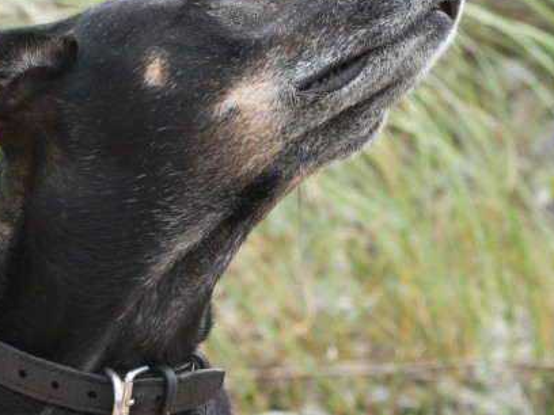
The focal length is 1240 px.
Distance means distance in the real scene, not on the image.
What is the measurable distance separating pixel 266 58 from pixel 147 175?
1.06ft

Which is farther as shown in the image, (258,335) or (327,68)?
(258,335)

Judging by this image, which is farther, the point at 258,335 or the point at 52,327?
the point at 258,335

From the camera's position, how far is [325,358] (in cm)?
465

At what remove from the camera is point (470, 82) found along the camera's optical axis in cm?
530

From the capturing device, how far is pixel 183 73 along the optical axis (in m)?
2.37

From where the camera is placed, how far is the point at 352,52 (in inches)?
95.6

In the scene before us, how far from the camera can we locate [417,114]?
182 inches

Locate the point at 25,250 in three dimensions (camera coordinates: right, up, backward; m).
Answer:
(-0.46, -0.08, -2.28)

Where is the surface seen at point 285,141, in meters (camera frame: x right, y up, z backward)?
(0.02, 0.13, -2.36)

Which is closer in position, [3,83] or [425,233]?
[3,83]

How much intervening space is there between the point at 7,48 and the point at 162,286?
54cm

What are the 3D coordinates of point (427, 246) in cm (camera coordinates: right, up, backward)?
(54, -14, -452)

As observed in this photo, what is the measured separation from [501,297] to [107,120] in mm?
2718

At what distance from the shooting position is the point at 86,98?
2340mm

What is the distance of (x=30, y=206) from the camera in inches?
89.9

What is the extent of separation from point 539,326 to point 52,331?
2.64m

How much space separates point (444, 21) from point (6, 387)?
1.11 metres

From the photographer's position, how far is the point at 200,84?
7.76ft

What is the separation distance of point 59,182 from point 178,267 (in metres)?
0.28

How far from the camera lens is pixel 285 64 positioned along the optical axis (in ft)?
7.88
